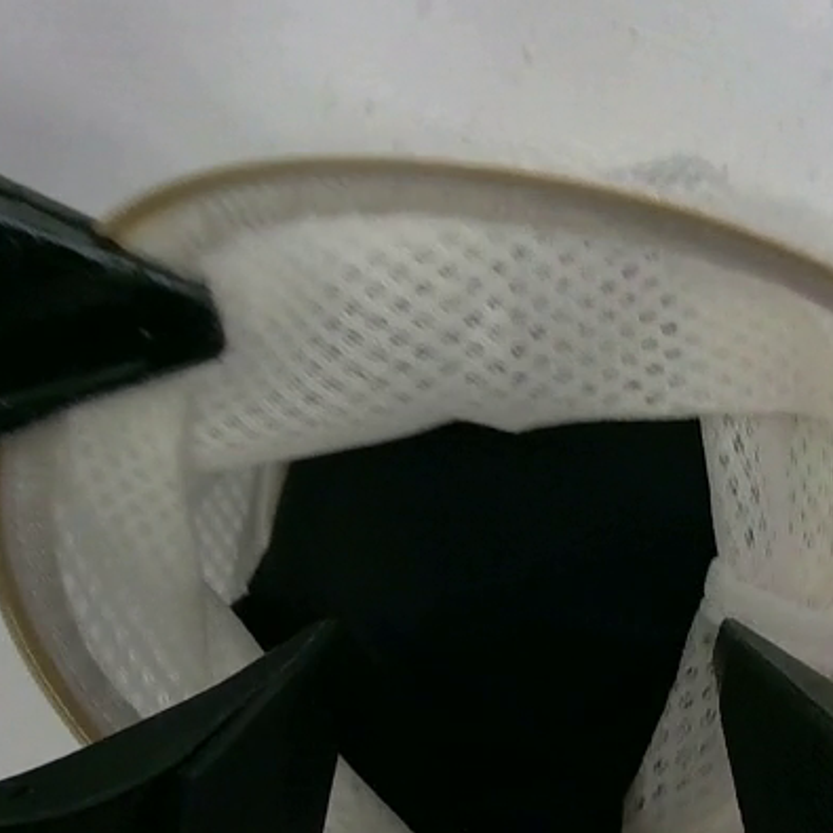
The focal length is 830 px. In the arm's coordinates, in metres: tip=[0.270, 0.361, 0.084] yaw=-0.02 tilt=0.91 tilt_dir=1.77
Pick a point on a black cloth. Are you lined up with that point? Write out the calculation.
Black cloth: pixel (509, 578)
Spot straight below the gripper: (540, 612)
Gap right in the picture ≈ -0.006 m
Gap up in the picture ≈ 0.007 m
Picture right, in the arm's axes = (cos(yaw), sin(yaw)) = (cos(-0.02), sin(-0.02)) = (1.000, -0.020)
Picture up, in the arm's axes = (-sin(yaw), cos(yaw)) = (0.020, 1.000)
Move = gap right · picture right + gap up · picture up = -0.006 · (1.000, -0.020) + 0.007 · (0.020, 1.000) = (-0.006, 0.007) m
New position = tip + move = (0.270, 0.361) + (-0.006, 0.007) = (0.264, 0.368) m
Length of the move = √((-0.006)² + 0.007²) = 0.009 m
Lined up (within 0.02 m)? 0.009 < 0.02, so yes
